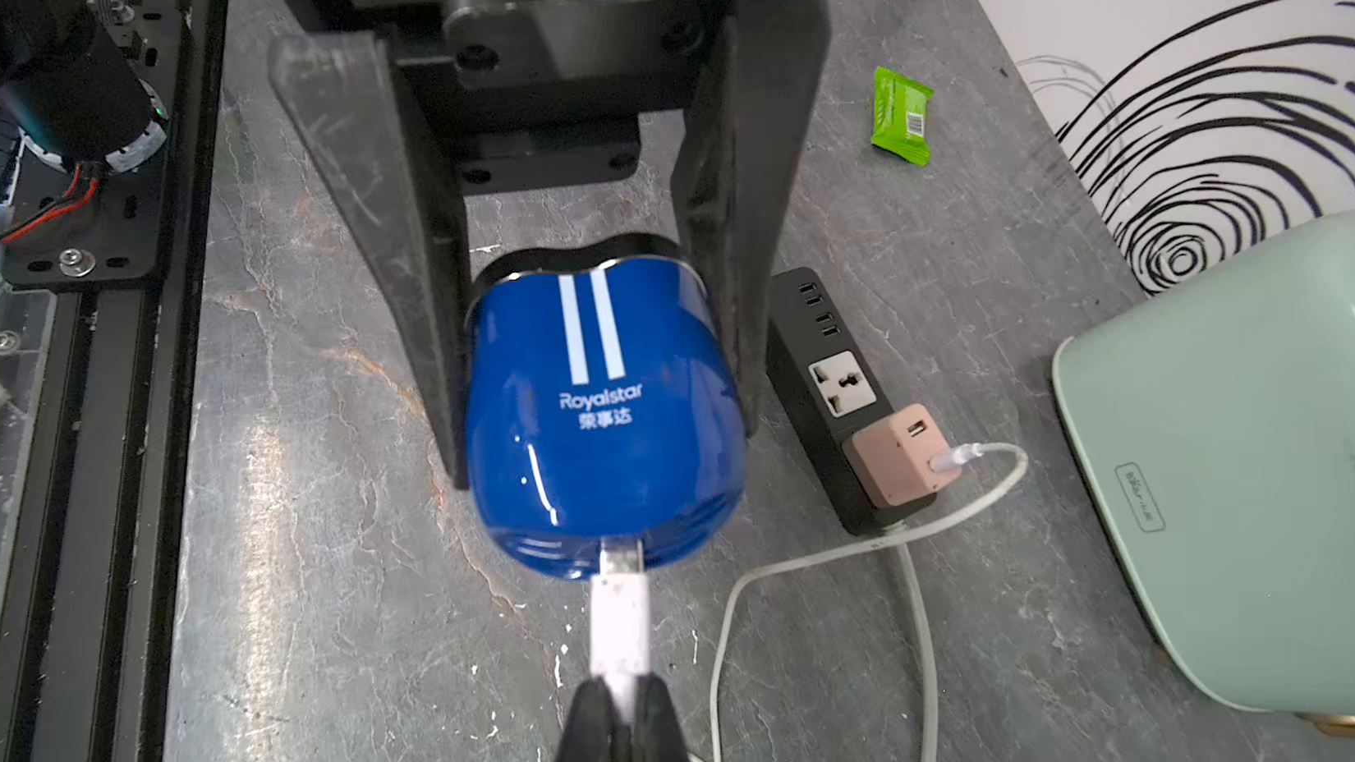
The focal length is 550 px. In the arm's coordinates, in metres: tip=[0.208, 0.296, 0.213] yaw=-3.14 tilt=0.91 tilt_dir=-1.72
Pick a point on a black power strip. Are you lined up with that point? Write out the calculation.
Black power strip: at (828, 388)
Where the gripper would land if lowered vertically: (545, 679)
Offset right in the image ≈ 0.159 m
Offset up in the image ≈ 0.150 m
Image right, in the arm's axes = (cos(yaw), sin(yaw)) = (cos(-3.14), sin(-3.14)) = (-1.000, -0.002)
Image up, in the arm's axes = (-sin(yaw), cos(yaw)) = (0.002, -1.000)
Move = offset right * image right + offset up * image up = 0.159 * (-1.000, -0.002) + 0.150 * (0.002, -1.000) = (-0.159, -0.150) m
Target = tip + move = (0.208, 0.296) + (-0.159, -0.150) = (0.049, 0.146) m
Distance to move = sqrt((-0.159)^2 + (-0.150)^2) = 0.219 m
Lined up (within 0.02 m)? 0.219 >= 0.02, so no
